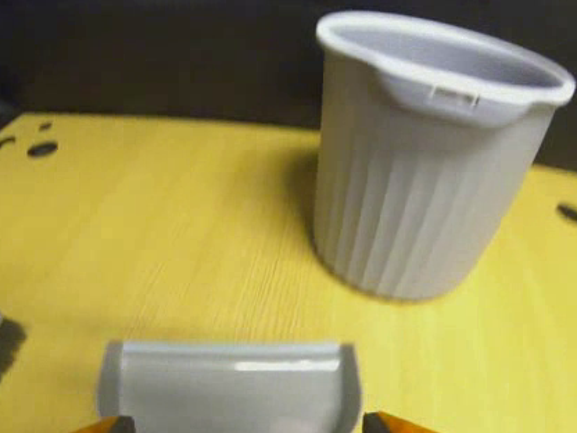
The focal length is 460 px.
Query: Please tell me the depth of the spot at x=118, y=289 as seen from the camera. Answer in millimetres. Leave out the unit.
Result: 374
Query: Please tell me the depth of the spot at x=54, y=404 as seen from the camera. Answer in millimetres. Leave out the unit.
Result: 264
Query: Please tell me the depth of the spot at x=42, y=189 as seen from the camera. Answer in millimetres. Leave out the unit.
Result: 508
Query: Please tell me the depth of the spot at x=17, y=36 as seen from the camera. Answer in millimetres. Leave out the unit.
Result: 548
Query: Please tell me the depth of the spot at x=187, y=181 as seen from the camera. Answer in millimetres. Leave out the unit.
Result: 541
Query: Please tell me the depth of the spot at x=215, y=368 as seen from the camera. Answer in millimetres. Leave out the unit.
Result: 307
